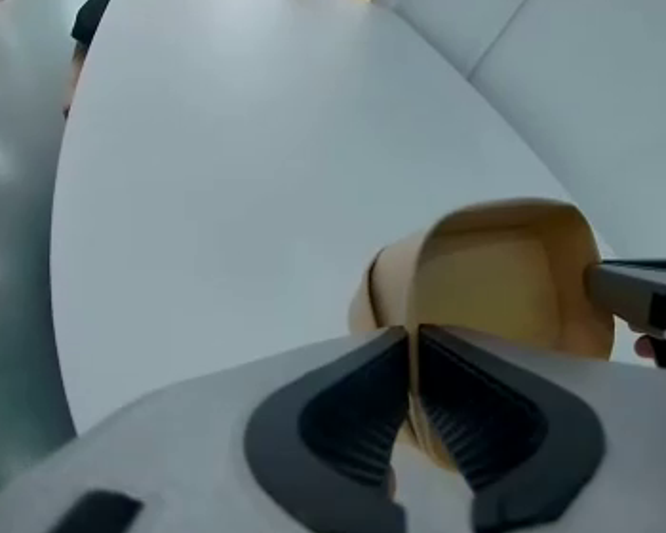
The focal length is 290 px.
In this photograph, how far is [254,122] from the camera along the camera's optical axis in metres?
0.226

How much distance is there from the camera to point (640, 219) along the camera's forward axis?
0.341 m

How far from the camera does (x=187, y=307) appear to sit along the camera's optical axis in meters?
0.157

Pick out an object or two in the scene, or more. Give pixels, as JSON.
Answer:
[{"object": "container", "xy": [509, 280]}]

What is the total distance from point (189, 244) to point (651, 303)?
0.262 metres

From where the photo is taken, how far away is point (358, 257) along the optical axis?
204 mm

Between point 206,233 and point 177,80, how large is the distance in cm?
16.1

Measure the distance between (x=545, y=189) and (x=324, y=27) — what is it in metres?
0.443

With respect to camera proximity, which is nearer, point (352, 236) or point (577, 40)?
point (352, 236)

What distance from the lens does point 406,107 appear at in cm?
31.8

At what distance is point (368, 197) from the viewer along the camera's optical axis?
231 mm

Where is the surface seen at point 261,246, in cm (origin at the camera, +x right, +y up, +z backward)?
(-4.5, 1.2, -18.5)

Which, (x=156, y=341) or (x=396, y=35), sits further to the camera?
(x=396, y=35)

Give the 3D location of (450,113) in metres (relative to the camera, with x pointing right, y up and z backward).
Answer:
(0.167, 0.221, -0.350)

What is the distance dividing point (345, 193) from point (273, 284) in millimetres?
95

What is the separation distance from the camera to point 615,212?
1.225 feet

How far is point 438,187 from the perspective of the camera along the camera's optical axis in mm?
266

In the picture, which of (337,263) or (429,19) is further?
(429,19)
